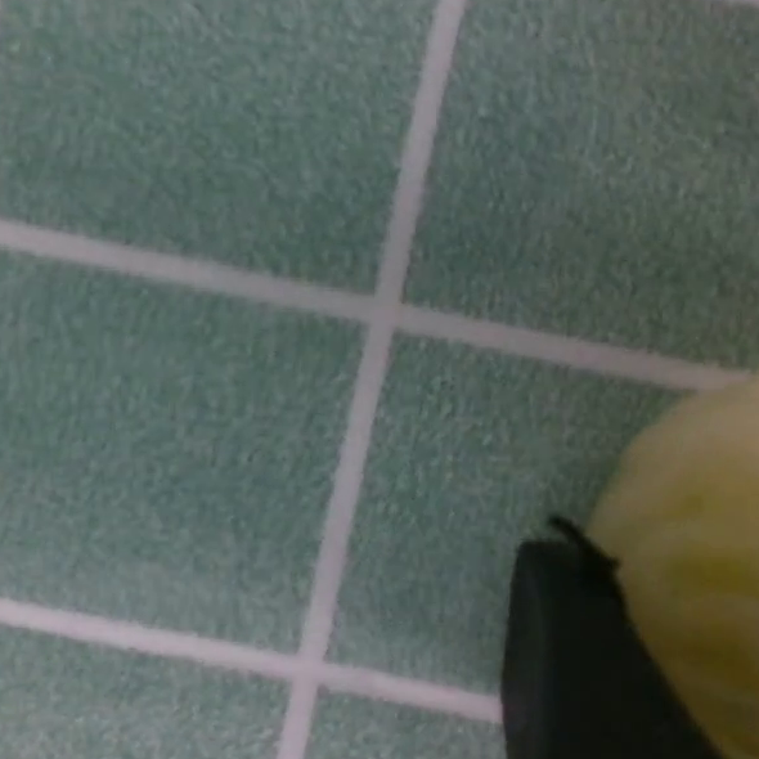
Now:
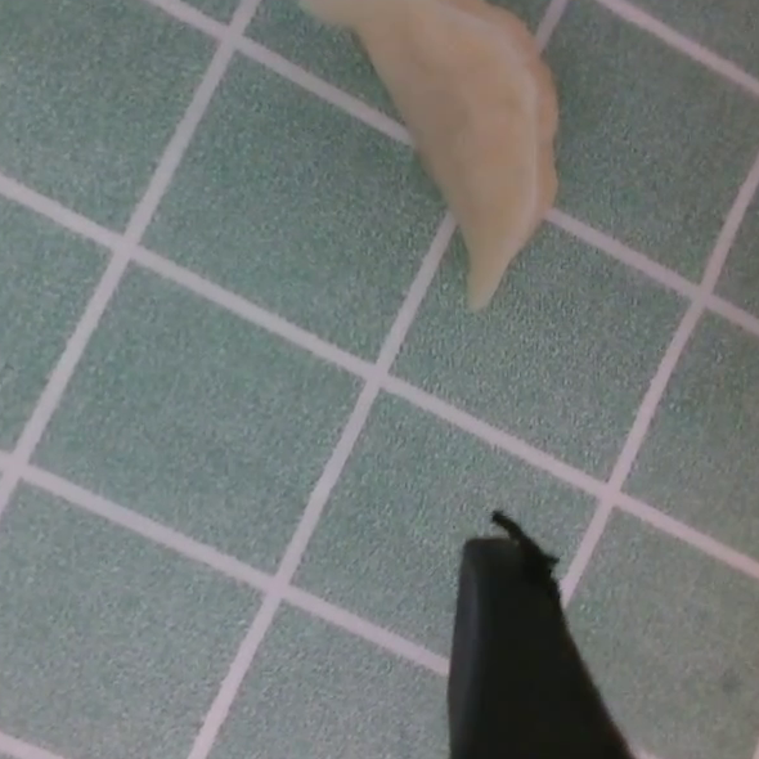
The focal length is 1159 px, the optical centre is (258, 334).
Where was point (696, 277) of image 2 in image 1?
out of view
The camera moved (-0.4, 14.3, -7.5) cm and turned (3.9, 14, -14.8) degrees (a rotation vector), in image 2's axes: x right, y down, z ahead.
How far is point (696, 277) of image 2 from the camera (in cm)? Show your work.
Same point in image 1: out of view, so can't triangulate
Estimated depth ≈ 21.0 cm
